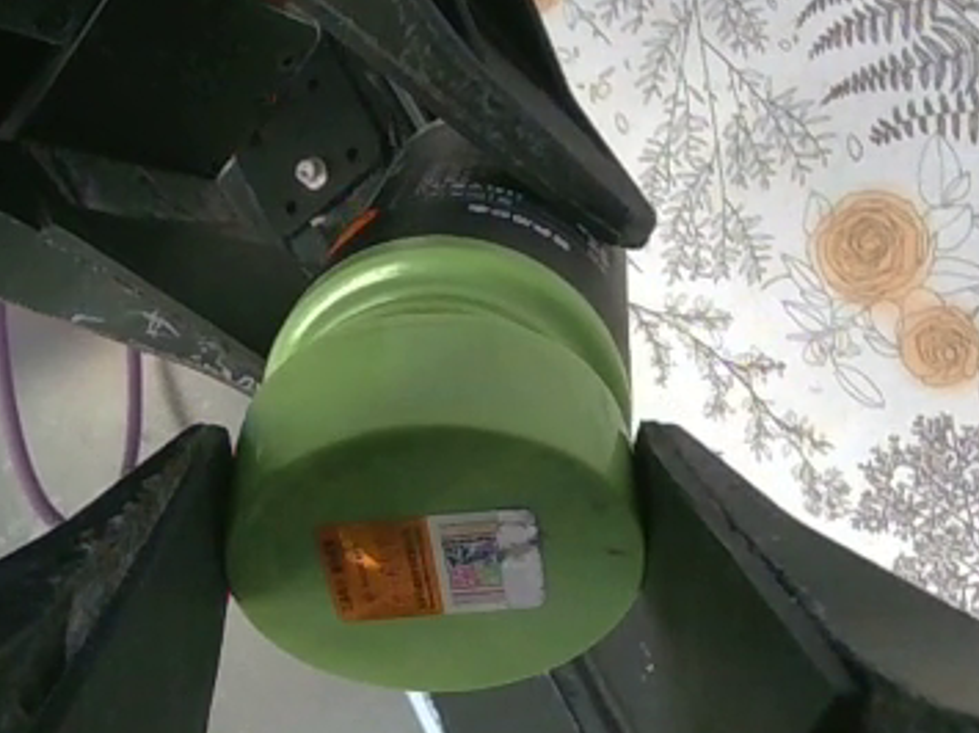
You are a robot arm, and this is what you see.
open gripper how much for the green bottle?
0.053 m wide.
